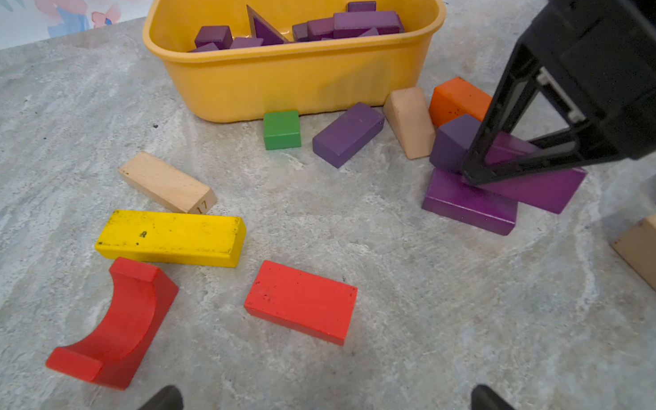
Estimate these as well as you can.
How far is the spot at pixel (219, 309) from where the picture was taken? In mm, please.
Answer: approx. 180 millimetres
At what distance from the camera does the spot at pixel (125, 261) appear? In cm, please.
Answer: approx. 16.9 centimetres
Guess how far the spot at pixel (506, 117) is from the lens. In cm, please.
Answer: approx. 17.2 centimetres
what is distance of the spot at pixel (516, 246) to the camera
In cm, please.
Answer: approx. 20.0 centimetres
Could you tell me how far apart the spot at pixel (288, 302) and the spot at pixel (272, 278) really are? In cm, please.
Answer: approx. 1.7 centimetres
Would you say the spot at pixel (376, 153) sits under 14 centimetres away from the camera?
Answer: no
